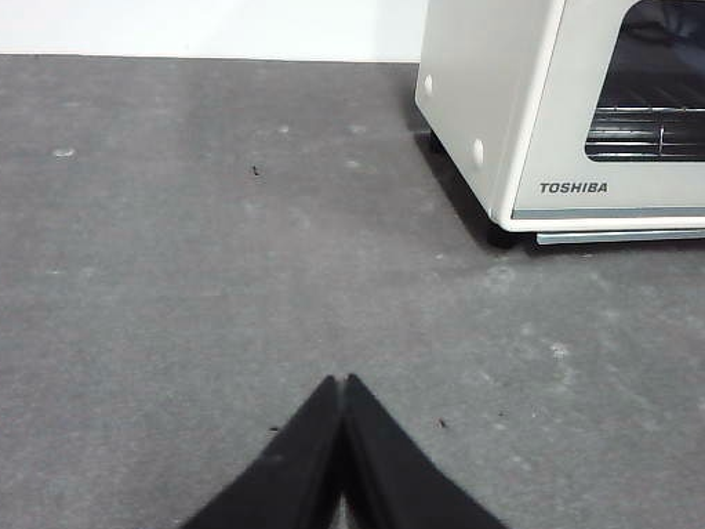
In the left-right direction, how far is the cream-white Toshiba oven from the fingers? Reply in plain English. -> The side-to-side move that centers the gripper on the cream-white Toshiba oven is 13.2 centimeters to the right.
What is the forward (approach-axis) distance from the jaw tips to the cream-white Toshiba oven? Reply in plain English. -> The axial distance from the jaws to the cream-white Toshiba oven is 23.3 centimeters.
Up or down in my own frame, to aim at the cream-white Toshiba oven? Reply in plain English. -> To face the cream-white Toshiba oven head-on, the arm should shift in its camera frame up.
